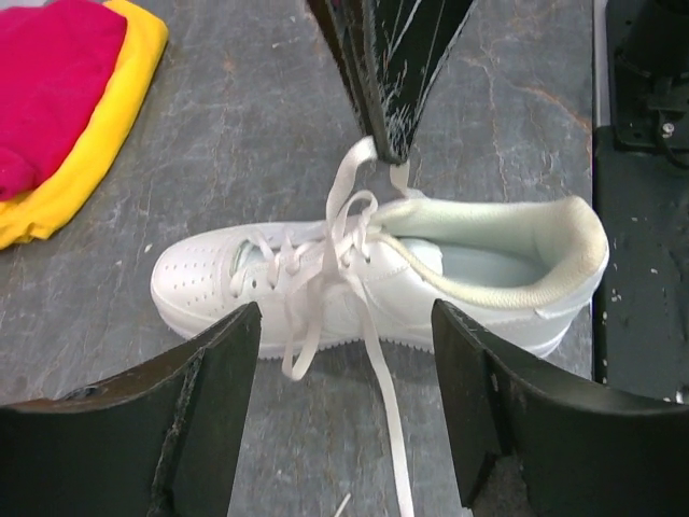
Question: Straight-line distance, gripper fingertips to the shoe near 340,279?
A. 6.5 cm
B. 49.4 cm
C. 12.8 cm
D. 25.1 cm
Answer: A

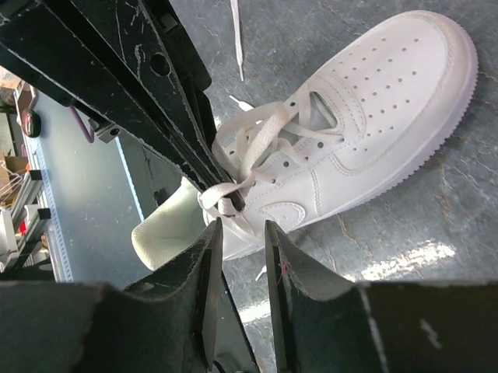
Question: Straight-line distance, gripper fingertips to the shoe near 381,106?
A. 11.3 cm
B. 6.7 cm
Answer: A

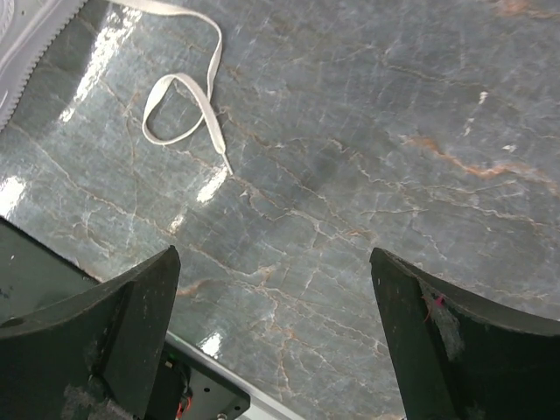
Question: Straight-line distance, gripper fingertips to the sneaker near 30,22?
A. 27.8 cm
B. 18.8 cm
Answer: B

